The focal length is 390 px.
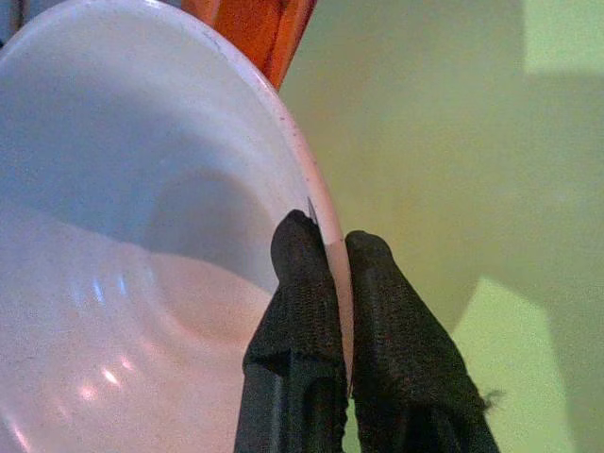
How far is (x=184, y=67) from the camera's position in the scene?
3.97 inches

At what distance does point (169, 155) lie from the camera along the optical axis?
0.139 m

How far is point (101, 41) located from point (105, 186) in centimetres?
6.6

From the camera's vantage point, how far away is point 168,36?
87mm

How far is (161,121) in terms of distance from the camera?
12.9 centimetres

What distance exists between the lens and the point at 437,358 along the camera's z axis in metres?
0.062

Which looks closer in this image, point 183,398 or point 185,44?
point 185,44

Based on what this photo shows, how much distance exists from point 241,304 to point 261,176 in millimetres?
50

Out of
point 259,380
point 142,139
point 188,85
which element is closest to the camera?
point 259,380

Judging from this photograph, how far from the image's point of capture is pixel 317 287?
2.70 inches

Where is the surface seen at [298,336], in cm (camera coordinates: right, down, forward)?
(-0.1, 1.7, 6.2)

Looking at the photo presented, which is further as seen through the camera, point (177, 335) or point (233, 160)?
point (177, 335)

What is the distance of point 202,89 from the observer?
0.354 feet

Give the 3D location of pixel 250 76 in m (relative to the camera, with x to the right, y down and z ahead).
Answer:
(-0.010, -0.030, 0.072)

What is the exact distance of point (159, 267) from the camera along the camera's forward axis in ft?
0.520

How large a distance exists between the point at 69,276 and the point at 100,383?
48mm

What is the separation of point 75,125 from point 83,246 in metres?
0.055

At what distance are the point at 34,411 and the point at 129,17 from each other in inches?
6.18

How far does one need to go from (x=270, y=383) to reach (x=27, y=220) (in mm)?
145

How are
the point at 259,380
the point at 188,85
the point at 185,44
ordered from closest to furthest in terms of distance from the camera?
the point at 259,380 < the point at 185,44 < the point at 188,85

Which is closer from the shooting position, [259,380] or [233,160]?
[259,380]

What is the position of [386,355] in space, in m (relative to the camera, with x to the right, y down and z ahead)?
(0.013, 0.020, 0.062)

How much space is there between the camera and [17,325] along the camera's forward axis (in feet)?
0.524
